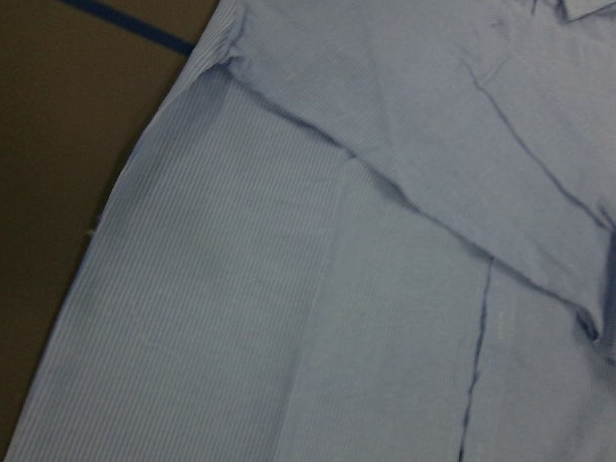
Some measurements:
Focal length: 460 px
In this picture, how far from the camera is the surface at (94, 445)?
approximately 23.2 cm
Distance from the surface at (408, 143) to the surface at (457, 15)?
approximately 12.7 cm
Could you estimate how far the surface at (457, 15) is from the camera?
approximately 36.9 cm
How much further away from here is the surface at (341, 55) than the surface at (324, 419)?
approximately 4.6 cm
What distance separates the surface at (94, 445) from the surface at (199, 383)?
approximately 5.8 cm
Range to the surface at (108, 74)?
approximately 26.6 cm
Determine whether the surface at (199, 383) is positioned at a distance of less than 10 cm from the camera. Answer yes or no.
no
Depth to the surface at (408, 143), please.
approximately 32.9 cm
